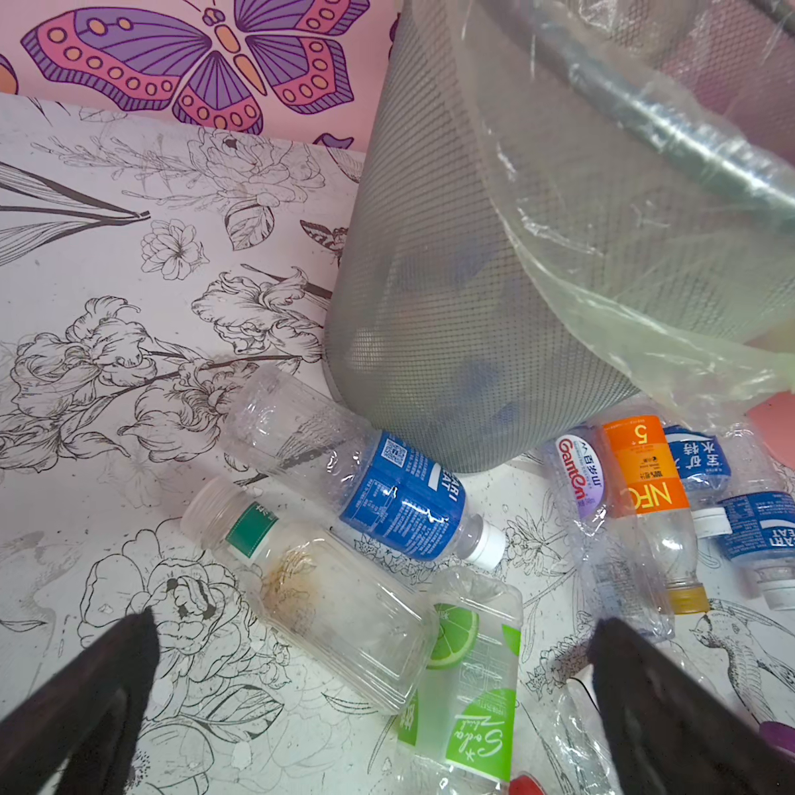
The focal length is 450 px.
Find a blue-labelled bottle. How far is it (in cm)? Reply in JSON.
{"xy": [292, 432], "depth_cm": 35.1}
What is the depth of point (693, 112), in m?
0.118
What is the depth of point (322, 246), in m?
0.453
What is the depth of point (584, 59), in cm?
12.2
